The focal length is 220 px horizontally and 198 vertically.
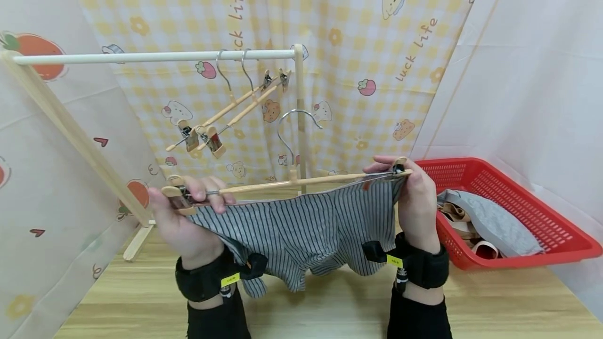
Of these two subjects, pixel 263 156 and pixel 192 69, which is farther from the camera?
pixel 263 156

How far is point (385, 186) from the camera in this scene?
308 millimetres

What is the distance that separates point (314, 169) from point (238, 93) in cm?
31.9

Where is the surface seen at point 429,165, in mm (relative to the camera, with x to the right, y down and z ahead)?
(384, -13, 676)

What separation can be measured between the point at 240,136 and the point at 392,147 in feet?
1.445

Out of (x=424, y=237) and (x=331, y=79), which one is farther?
(x=331, y=79)

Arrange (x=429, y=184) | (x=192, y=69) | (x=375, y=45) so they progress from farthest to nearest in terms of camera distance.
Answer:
(x=192, y=69), (x=375, y=45), (x=429, y=184)

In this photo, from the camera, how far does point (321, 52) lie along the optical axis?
512 mm

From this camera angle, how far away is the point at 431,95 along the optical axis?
1.852 feet

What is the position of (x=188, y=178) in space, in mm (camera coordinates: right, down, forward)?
(-123, 11, 233)

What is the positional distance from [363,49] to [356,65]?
3.5 centimetres

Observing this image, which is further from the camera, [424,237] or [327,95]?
[327,95]

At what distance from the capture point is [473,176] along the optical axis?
661 mm

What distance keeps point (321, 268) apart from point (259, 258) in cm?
17.7

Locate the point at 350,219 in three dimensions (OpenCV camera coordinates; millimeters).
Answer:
(69, 85, 331)

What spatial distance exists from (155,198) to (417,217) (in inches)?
11.24

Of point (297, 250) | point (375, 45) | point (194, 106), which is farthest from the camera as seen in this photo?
point (194, 106)

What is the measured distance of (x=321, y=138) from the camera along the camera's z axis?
0.640 m

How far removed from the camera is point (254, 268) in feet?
0.940

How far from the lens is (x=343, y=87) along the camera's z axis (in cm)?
50.9

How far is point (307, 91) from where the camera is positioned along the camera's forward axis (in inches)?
21.33

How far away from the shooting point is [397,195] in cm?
32.1

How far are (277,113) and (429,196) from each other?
1.458 feet
